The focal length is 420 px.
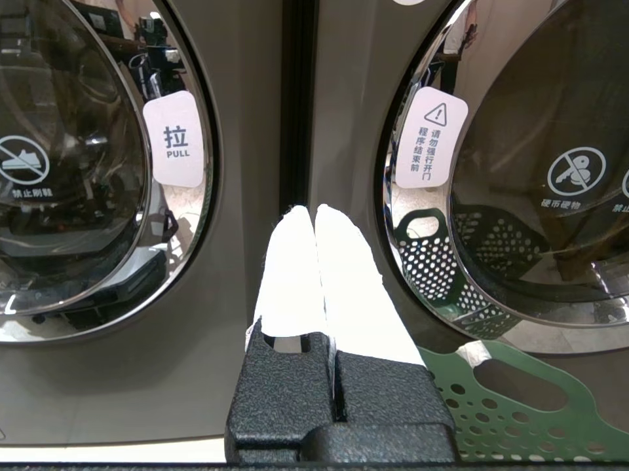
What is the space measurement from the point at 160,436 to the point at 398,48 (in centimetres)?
70.8

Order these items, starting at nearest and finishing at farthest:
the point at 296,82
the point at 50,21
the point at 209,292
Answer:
the point at 50,21, the point at 296,82, the point at 209,292

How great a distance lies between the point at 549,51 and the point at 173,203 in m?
0.379

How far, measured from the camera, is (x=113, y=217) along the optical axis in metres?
0.467

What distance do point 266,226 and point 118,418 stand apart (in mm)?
439

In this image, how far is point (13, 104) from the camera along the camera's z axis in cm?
38.5

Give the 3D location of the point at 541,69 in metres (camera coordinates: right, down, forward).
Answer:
(0.196, -0.145, 0.389)

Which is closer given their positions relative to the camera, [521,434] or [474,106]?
[474,106]

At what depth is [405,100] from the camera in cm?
39.6

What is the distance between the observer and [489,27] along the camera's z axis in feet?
1.185

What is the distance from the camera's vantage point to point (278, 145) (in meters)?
0.468

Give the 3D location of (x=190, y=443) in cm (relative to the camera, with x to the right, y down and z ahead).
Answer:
(-22.1, 37.0, 74.6)

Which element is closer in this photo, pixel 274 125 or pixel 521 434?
pixel 274 125

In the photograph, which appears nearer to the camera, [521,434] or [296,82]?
[296,82]

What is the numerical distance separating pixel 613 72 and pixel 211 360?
575mm

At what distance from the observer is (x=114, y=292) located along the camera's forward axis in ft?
1.679

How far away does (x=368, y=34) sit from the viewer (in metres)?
0.364

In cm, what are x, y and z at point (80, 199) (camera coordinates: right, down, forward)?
(-25.6, -3.9, 45.0)

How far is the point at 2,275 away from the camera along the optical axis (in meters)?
0.492

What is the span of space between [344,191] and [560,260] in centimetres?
28.0

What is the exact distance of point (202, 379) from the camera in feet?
2.137

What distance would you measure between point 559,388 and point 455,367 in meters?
0.118

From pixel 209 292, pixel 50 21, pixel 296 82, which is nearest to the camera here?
pixel 50 21
